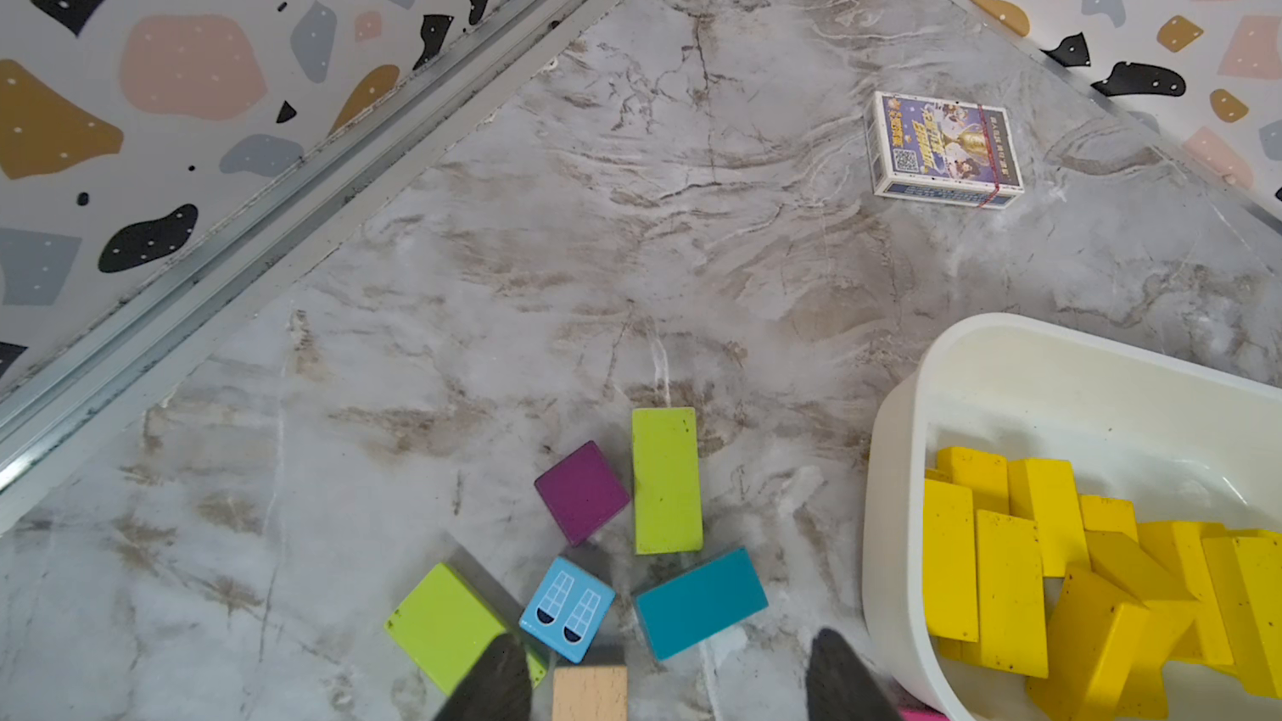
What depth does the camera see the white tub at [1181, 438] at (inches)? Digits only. 11.6
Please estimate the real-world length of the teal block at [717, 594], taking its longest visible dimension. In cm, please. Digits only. 4.8
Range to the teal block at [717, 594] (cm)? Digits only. 22.9
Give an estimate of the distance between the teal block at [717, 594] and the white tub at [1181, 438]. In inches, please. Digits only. 10.1
